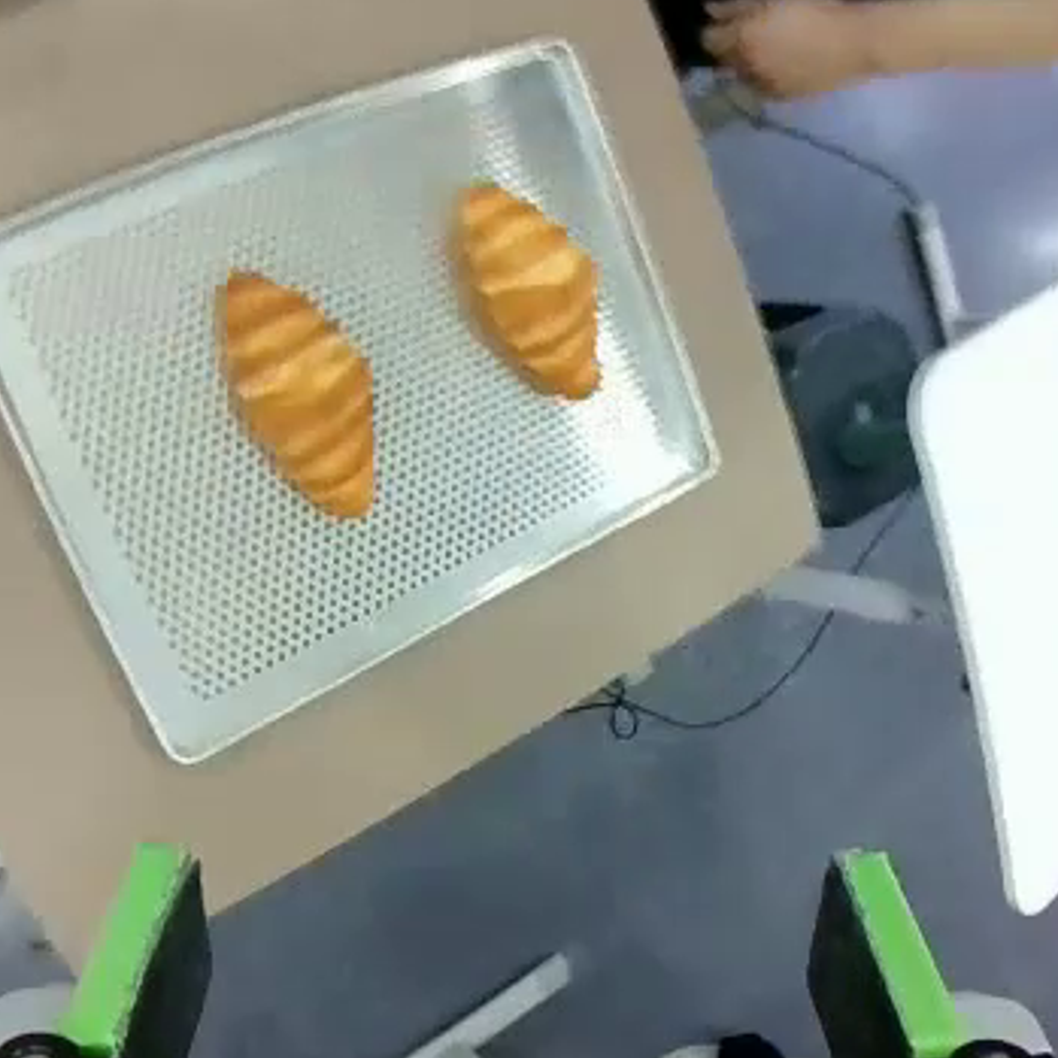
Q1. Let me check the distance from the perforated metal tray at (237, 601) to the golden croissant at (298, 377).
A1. 5.2 inches

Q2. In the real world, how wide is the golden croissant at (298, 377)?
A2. 2.9 inches

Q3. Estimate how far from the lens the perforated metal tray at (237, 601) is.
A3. 23.6 inches

